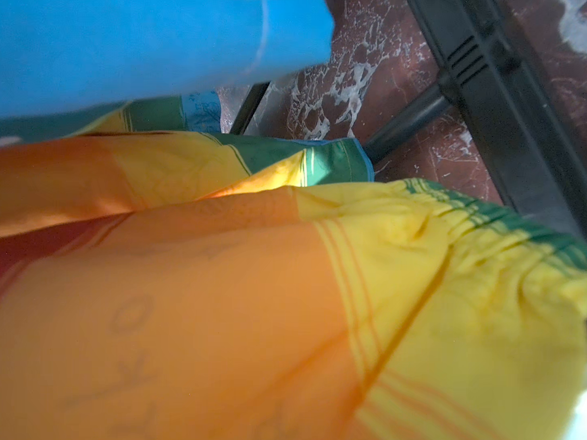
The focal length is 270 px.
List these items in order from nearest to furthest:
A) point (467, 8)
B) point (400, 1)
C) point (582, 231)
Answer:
point (582, 231), point (467, 8), point (400, 1)

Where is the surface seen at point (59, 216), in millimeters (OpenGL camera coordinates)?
(-92, 1, -117)

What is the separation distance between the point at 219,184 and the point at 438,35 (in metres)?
0.143

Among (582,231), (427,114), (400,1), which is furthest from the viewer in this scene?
(400,1)

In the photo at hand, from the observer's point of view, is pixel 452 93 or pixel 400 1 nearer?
pixel 452 93

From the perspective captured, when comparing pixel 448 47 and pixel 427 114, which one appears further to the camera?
pixel 427 114

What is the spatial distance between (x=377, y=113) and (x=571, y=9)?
0.419 feet

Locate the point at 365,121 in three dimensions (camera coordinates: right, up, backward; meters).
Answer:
(0.067, 0.085, -0.244)

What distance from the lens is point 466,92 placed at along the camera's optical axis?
134 mm

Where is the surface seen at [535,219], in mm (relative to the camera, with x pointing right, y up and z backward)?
(115, 0, -119)

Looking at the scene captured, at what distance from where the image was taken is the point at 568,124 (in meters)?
0.120

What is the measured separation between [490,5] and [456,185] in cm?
9.9

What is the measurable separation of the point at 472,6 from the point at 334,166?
10.9cm

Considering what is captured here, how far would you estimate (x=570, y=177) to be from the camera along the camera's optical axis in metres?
0.112

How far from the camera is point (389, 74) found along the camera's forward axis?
21.5 cm

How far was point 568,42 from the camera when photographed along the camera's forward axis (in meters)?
0.124

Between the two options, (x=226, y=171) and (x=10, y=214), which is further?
(x=226, y=171)

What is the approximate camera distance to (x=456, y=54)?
13.6cm

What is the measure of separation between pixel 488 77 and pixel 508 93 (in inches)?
0.48

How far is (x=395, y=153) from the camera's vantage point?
222mm

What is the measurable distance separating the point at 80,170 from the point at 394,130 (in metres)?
0.178

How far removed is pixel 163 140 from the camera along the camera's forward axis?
156 millimetres

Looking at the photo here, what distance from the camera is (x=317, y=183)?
18.3 cm
